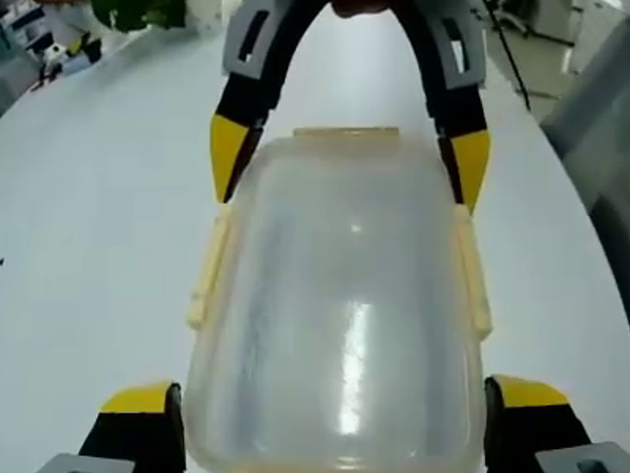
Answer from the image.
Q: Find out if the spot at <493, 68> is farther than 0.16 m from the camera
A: yes
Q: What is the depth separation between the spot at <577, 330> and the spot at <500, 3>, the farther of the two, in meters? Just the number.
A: 2.311
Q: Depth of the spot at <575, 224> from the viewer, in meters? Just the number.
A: 0.215
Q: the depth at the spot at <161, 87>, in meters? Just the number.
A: 0.422
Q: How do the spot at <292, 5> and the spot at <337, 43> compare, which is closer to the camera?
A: spot at <292, 5>
